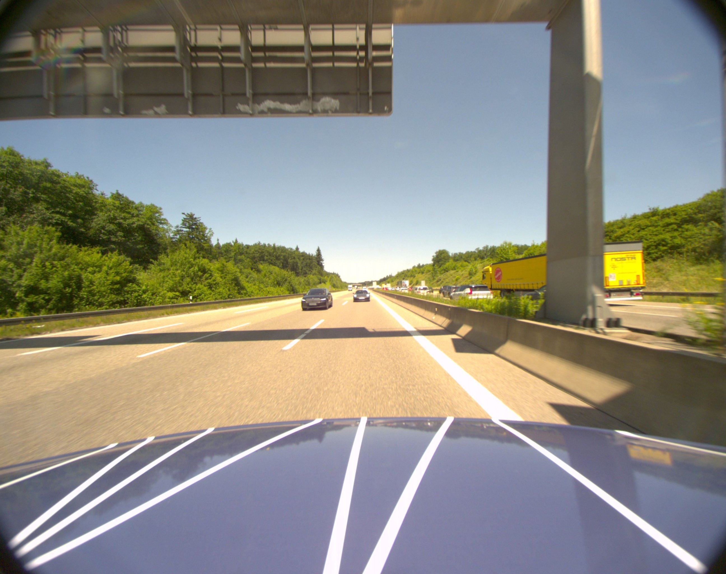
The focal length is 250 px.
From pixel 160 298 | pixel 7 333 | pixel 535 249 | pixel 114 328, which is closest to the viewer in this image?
pixel 7 333

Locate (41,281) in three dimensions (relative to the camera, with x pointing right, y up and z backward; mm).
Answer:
(-19323, 500, -15238)

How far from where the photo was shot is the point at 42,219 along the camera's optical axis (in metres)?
30.7

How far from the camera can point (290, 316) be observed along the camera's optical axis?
623 inches

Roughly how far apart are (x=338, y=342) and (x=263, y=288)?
39.7 meters

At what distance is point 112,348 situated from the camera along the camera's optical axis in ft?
26.7

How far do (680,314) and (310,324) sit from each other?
10.9 meters

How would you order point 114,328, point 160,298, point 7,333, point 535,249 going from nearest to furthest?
point 7,333, point 114,328, point 160,298, point 535,249

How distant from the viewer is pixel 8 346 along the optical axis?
9170mm

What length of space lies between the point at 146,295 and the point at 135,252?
3733cm

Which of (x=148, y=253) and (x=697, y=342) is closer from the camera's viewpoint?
(x=697, y=342)

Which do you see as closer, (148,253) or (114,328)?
(114,328)

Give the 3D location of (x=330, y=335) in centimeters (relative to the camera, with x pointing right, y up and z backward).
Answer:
(-121, -161, -912)

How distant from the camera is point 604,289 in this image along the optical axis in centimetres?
421

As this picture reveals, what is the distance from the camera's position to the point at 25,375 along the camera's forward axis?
5636 millimetres

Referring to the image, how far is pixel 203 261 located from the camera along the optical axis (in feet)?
97.2

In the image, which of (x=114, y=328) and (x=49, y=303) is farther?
(x=49, y=303)

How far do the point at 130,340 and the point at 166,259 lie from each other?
81.1 ft

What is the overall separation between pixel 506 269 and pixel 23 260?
3610cm

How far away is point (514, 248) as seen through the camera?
5887 cm

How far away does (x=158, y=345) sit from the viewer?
8325 millimetres

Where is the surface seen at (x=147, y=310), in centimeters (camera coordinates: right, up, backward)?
(-1437, -140, -1690)

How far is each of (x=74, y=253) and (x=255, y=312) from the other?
1224 cm
